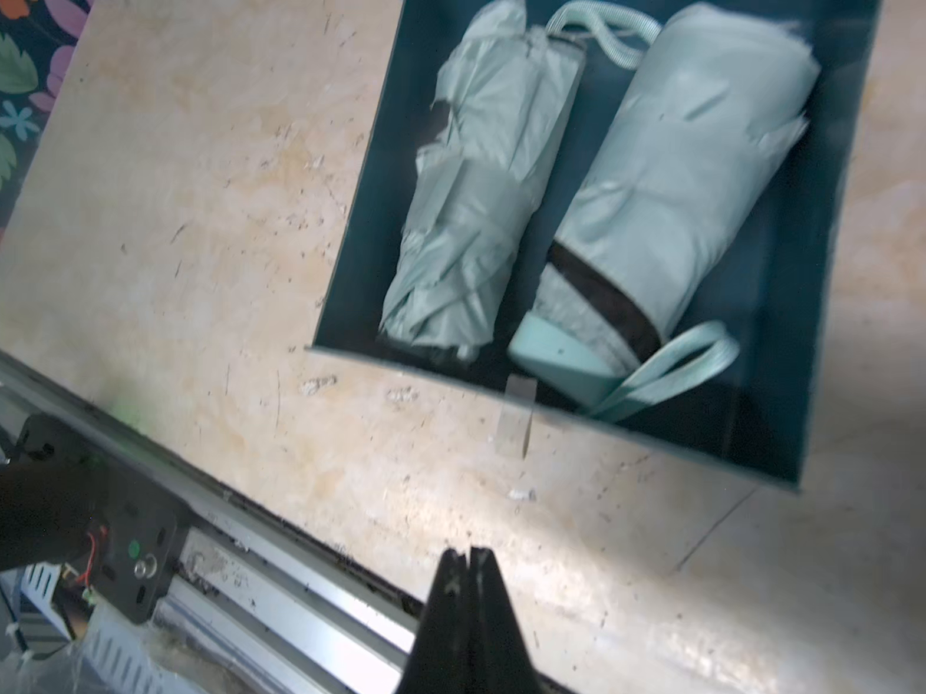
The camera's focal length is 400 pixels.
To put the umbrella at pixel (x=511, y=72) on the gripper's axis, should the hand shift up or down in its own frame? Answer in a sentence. In the tool frame, pointing straight at the umbrella at pixel (x=511, y=72) requires the gripper to move up.
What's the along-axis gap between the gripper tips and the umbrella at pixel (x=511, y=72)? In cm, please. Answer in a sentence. Projected onto the approach axis, the distance from the fingertips to the umbrella at pixel (x=511, y=72) comes to 13.3 cm.
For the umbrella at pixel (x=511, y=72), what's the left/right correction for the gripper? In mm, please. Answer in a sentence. Taken left-right from the claw, the umbrella at pixel (x=511, y=72) is located 23 mm right.
